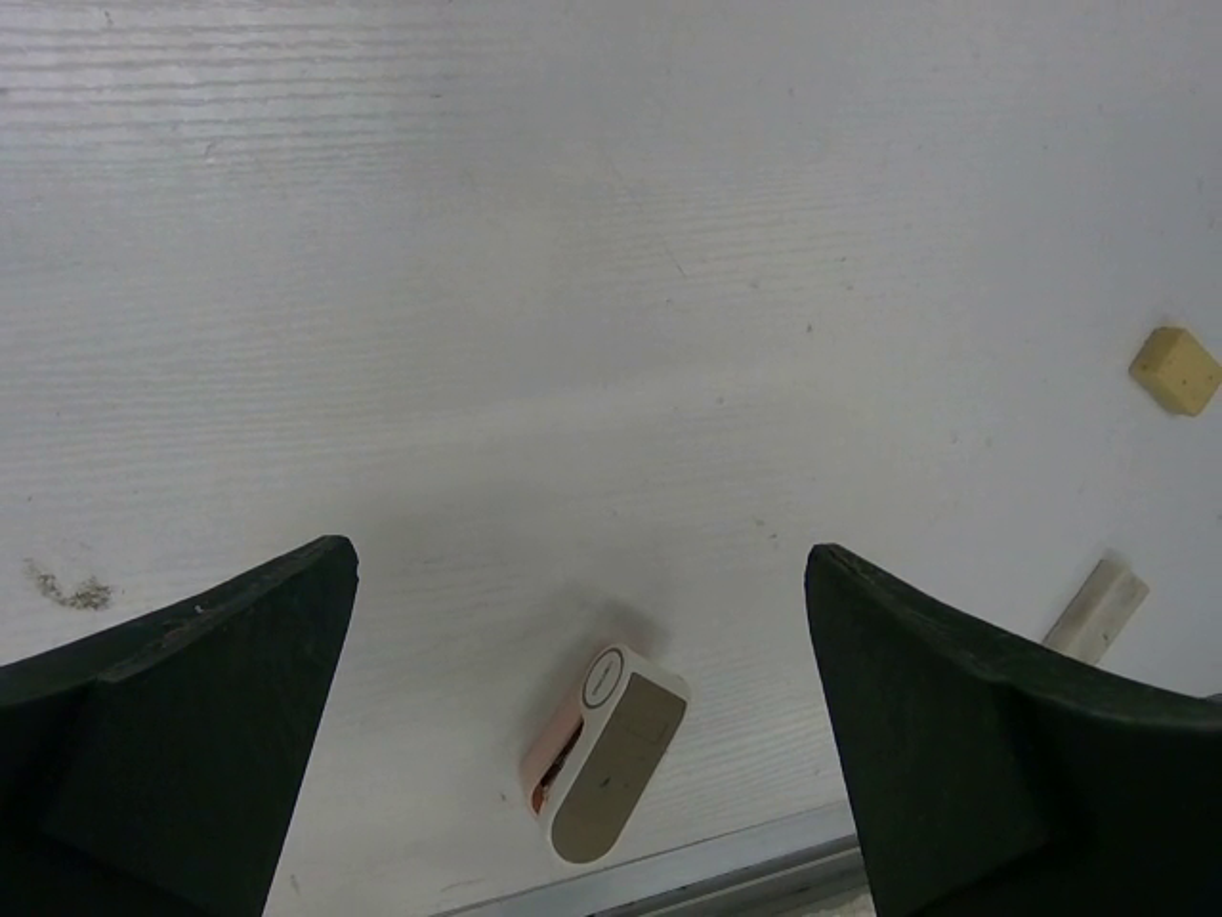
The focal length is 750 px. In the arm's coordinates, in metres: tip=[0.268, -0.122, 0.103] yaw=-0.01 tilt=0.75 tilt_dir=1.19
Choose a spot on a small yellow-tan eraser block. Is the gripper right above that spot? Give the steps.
Small yellow-tan eraser block: pixel (1173, 367)
Going straight down, the gripper lands at: (495, 472)
Error right in the image ≈ 0.263 m
Error up in the image ≈ 0.031 m
Image right, in the arm's axes = (cos(yaw), sin(yaw)) = (cos(-0.01), sin(-0.01)) = (1.000, -0.010)
Image up, in the arm's axes = (-sin(yaw), cos(yaw)) = (0.010, 1.000)
Move = error right · image right + error up · image up = 0.263 · (1.000, -0.010) + 0.031 · (0.010, 1.000) = (0.263, 0.028) m
Target = tip + move = (0.268, -0.122) + (0.263, 0.028) = (0.531, -0.094) m
Distance to move = √(0.263² + 0.028²) = 0.264 m
Lined up (within 0.02 m)? 0.264 ≥ 0.02, so no
